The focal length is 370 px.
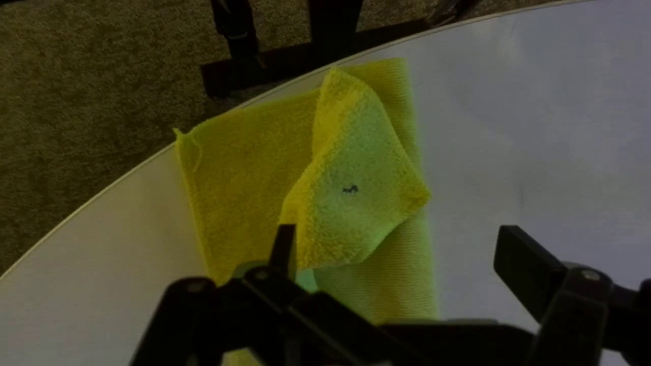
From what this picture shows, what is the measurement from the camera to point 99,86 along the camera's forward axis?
39.99 inches

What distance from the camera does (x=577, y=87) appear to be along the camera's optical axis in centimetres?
24.3

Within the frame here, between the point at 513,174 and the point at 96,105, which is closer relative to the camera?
the point at 513,174

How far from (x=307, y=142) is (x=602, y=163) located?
0.197 meters

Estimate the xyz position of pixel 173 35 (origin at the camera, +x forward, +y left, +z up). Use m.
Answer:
(1.000, 0.411, 0.399)

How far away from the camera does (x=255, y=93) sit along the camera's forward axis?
0.987 m

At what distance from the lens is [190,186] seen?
0.816 feet

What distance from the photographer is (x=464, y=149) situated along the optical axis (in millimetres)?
248

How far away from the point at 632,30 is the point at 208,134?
279mm

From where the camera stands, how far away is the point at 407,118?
24.6cm

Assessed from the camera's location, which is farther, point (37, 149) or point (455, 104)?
point (37, 149)

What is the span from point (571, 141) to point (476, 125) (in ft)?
0.212

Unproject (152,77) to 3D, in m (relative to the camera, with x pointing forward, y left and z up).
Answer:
(1.012, 0.472, 0.291)

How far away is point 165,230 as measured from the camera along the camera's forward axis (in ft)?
0.839

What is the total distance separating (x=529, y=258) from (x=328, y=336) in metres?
0.090

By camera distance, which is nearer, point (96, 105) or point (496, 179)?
point (496, 179)

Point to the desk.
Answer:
(509, 127)

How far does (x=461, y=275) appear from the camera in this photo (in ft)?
0.854
